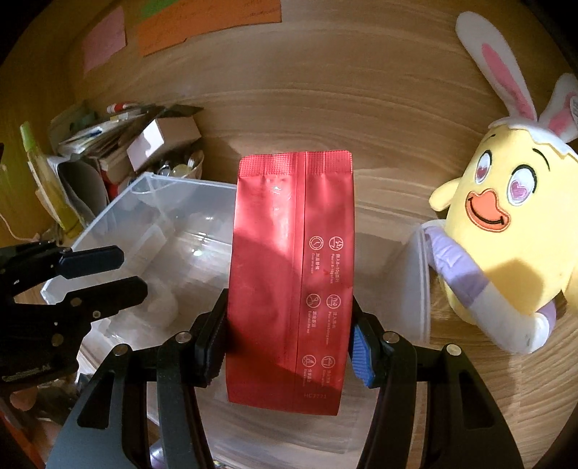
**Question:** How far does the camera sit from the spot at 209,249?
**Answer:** 0.223 metres.

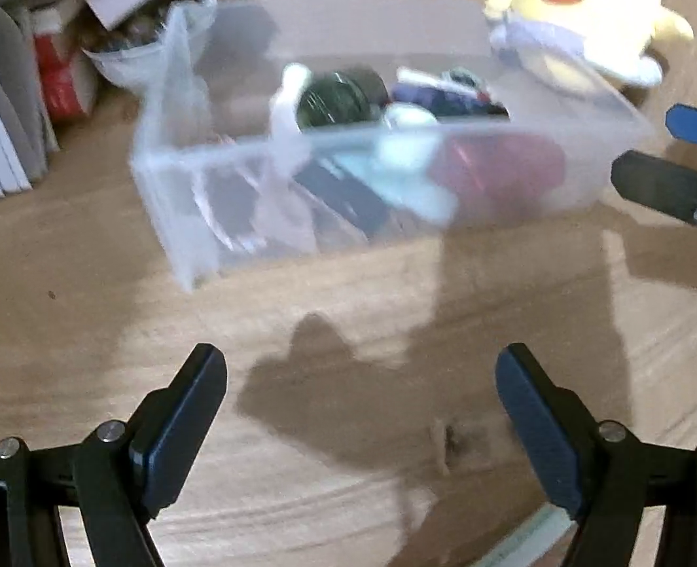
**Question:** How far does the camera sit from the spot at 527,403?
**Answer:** 0.088 metres.

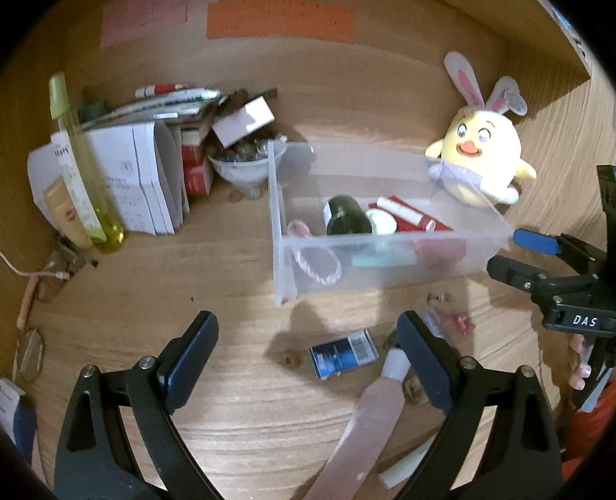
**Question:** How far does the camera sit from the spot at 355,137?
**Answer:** 0.365 metres.

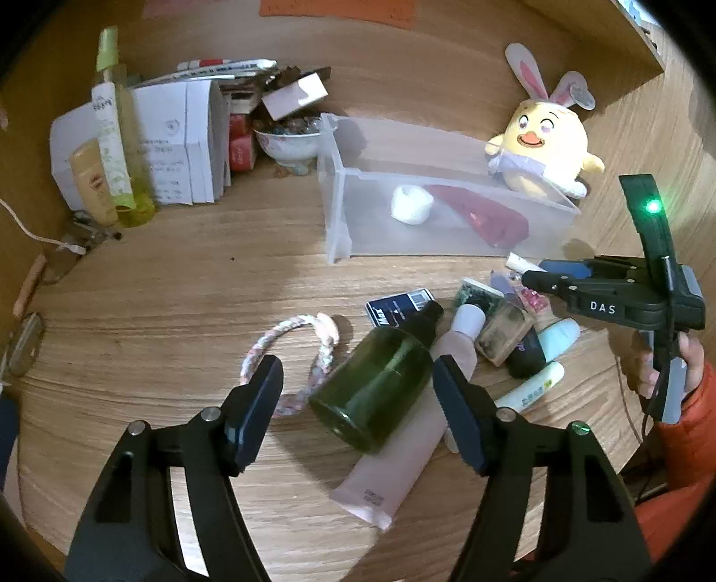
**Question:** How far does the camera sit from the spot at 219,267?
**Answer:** 0.195 metres.

